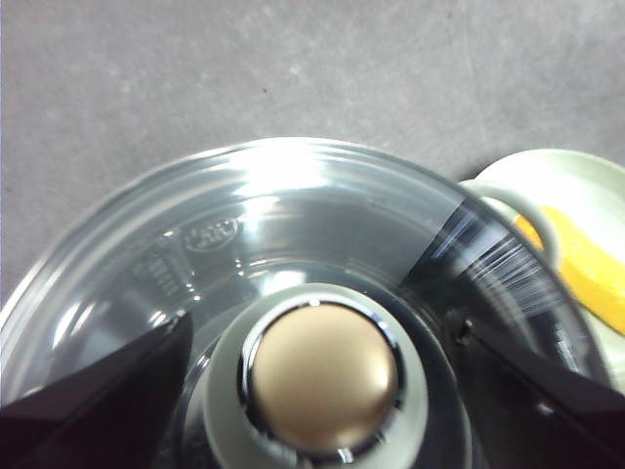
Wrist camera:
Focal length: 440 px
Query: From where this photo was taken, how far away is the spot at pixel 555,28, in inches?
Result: 19.7
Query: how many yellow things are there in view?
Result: There's one yellow thing in view.
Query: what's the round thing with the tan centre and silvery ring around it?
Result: It looks like the knob on a clear lid.
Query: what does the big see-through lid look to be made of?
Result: glass or clear plastic
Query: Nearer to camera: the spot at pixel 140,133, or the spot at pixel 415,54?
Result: spot at pixel 140,133
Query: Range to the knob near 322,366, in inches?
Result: 4.8
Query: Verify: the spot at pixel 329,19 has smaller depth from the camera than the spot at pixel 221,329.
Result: No
